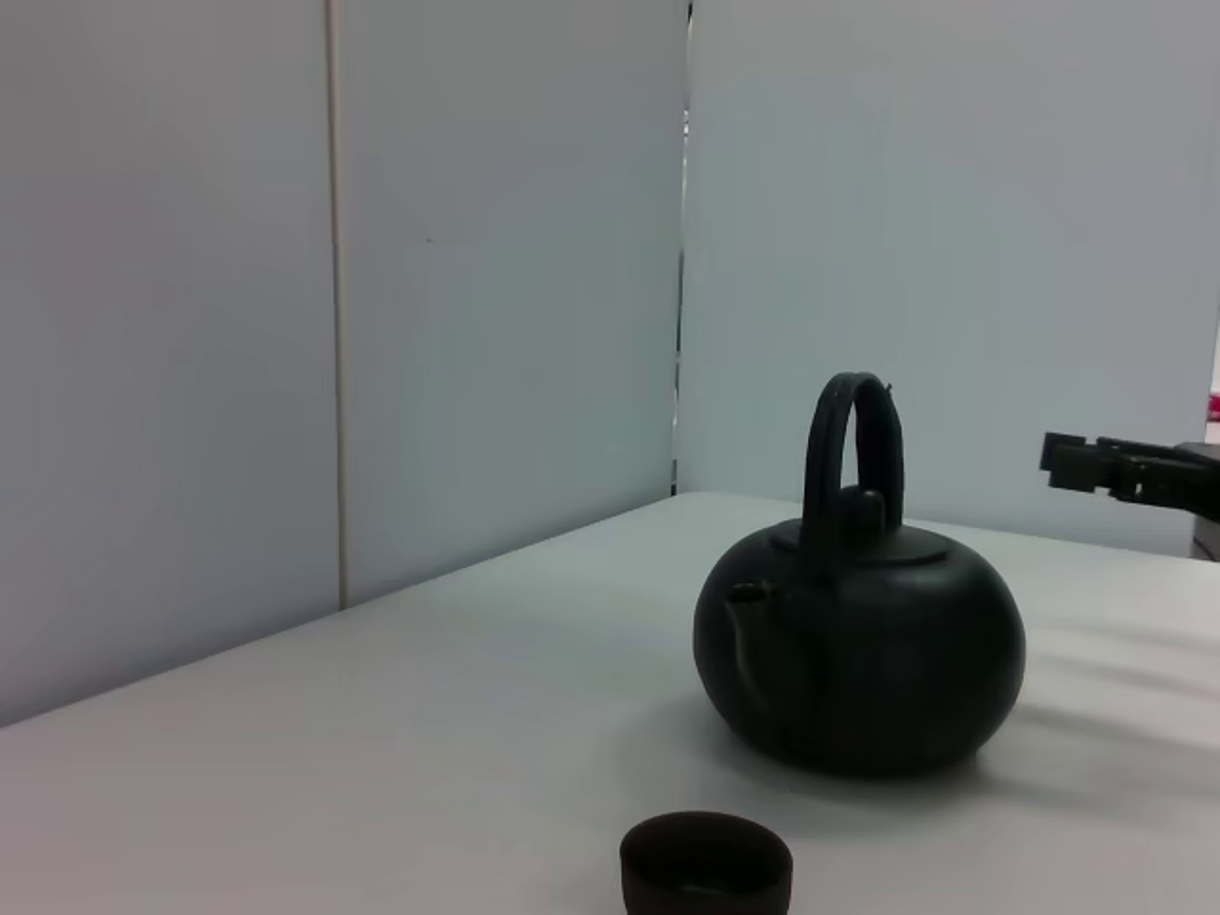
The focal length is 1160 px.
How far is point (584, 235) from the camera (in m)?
0.834
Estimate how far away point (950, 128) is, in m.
0.845
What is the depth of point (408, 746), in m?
0.489
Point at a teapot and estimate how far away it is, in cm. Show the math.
Position in the image: (862, 639)
Endpoints: (704, 685), (948, 539)
Size in pixels = sqrt((948 - 704)^2 + (685 - 539)^2) = 284 px
Physical size ≈ 11.7 cm
Depth = focal length * physical size / size in pixels = 1160 * 11.7 / 284 = 47.8 cm
